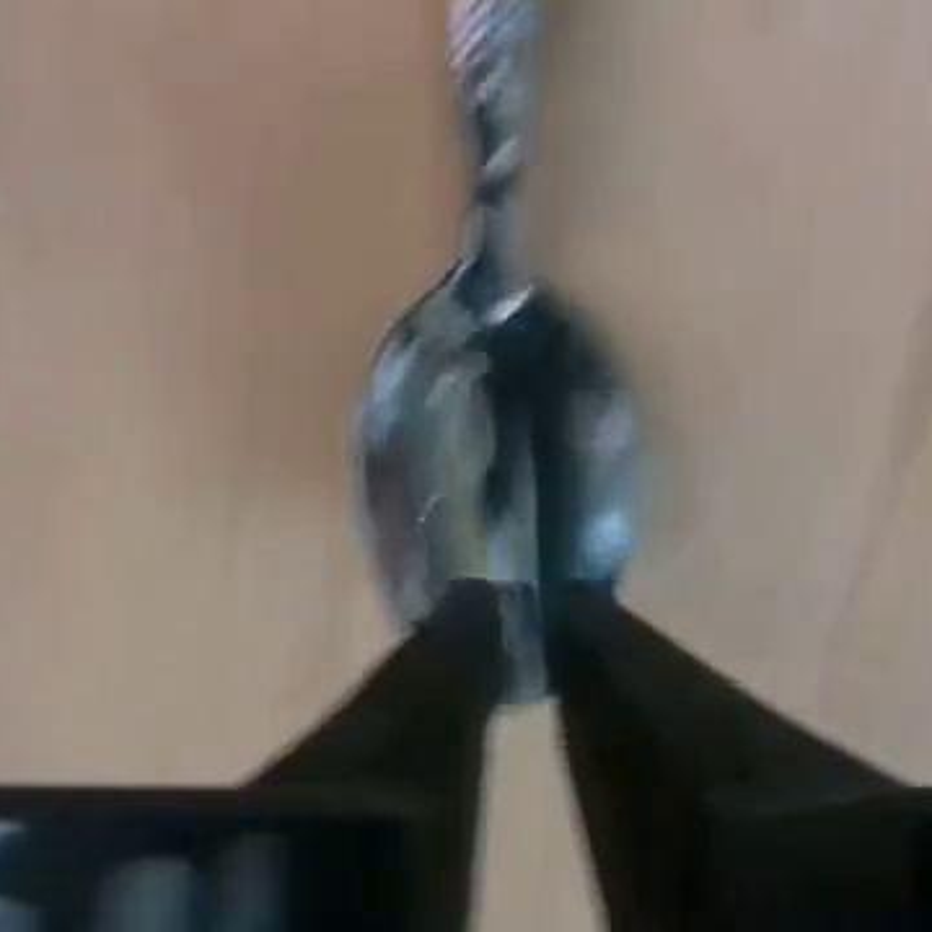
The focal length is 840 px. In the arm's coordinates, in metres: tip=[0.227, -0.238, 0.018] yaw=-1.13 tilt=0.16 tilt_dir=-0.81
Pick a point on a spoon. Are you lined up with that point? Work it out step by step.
Spoon: pixel (498, 480)
Going straight down, the gripper lands at: (502, 571)
Error right in the image ≈ -0.001 m
Error up in the image ≈ 0.014 m
Image right, in the arm's axes = (cos(yaw), sin(yaw)) = (cos(-1.13), sin(-1.13)) = (0.427, -0.904)
Image up, in the arm's axes = (-sin(yaw), cos(yaw)) = (0.904, 0.427)
Move = error right · image right + error up · image up = -0.001 · (0.427, -0.904) + 0.014 · (0.904, 0.427) = (0.012, 0.007) m
Target = tip + move = (0.227, -0.238) + (0.012, 0.007) = (0.239, -0.231) m
Length of the move = √(0.012² + 0.007²) = 0.014 m
Lined up (within 0.02 m)? 0.014 < 0.02, so yes
